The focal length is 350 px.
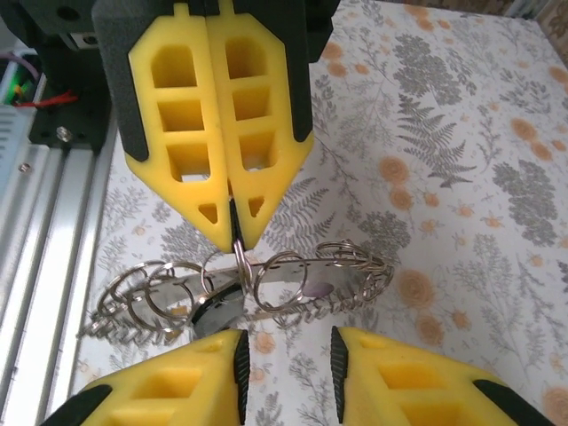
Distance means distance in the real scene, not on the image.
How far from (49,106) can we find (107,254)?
18.5cm

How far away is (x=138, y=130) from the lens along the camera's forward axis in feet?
0.290

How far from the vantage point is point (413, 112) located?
47.7 cm

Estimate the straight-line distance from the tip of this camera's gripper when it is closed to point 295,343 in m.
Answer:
0.231

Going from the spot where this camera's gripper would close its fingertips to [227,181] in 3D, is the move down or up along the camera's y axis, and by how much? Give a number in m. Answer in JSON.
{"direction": "up", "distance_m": 0.044}

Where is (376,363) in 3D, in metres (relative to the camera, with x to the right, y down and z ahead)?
(0.018, 0.031, 0.071)

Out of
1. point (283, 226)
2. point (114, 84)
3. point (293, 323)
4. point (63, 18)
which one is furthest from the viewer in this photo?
point (283, 226)

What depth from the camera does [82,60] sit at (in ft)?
1.161

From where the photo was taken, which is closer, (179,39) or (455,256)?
(179,39)

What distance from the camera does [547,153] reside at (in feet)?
1.592

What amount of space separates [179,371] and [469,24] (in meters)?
0.741

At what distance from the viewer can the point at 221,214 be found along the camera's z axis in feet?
0.319

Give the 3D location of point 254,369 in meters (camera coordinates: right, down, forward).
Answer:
(-0.028, 0.134, 0.294)

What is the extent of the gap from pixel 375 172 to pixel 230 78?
342mm

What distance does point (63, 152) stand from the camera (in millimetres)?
361

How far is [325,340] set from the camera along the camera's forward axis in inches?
12.42

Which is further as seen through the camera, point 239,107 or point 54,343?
point 54,343

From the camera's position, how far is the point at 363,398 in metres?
0.065

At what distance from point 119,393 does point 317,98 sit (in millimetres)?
442

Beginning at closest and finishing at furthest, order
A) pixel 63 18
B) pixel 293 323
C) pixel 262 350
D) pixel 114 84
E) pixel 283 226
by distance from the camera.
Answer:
pixel 114 84, pixel 63 18, pixel 293 323, pixel 262 350, pixel 283 226

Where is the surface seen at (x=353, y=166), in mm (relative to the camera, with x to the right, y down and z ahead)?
(80, -55, 415)

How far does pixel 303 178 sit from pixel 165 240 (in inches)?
6.42

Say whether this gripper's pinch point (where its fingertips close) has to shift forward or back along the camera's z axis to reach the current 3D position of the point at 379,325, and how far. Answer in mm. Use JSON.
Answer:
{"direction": "forward", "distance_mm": 237}

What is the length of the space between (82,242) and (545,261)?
498 millimetres

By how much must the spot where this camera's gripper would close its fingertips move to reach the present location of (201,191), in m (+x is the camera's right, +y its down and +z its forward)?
(-0.025, -0.041, 0.002)

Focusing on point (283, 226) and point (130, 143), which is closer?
point (130, 143)

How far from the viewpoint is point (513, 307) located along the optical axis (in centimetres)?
36.3
